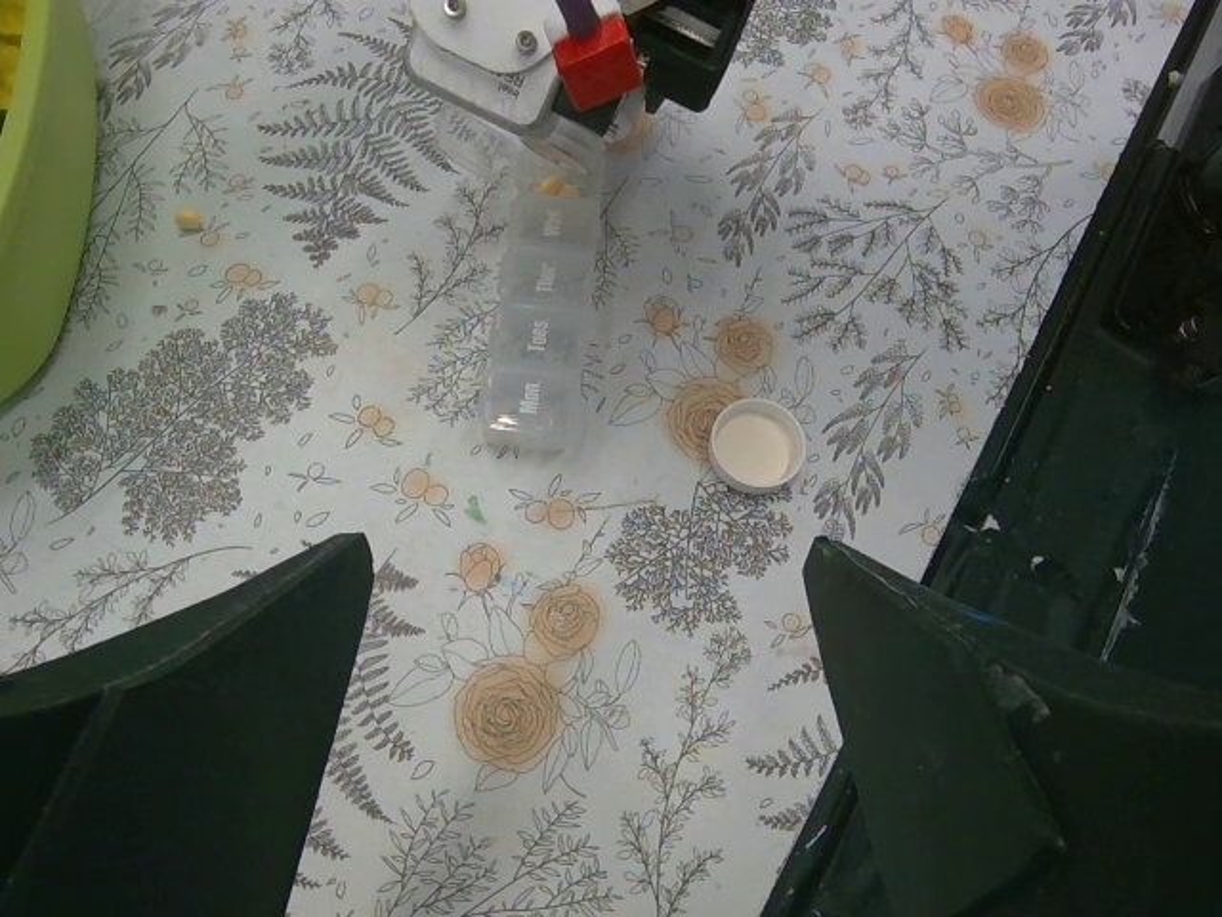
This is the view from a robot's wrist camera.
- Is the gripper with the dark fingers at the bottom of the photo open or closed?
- It is open.
- Width of the white bottle cap at [758, 446] please.
- Best guess: 0.041 m.
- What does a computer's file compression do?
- It makes files take up less storage space by encoding their data more efficiently.
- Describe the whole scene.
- A camera looks down on a pale surface covered in a floral and fern print, with dark gripper fingers reaching in from the lower left and right. A see-through pill organizer and a round white cap lie on the surface, and a rounded green object is at the upper left. Part of a mechanical device with a bright red piece shows at the top.
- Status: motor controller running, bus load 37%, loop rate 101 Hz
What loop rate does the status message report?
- 101 Hz
- What is the distance between the camera and the white bottle cap at [758, 446]?
- The camera is 0.321 m from the white bottle cap at [758, 446].
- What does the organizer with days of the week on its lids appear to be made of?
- It appears to be made of clear plastic.
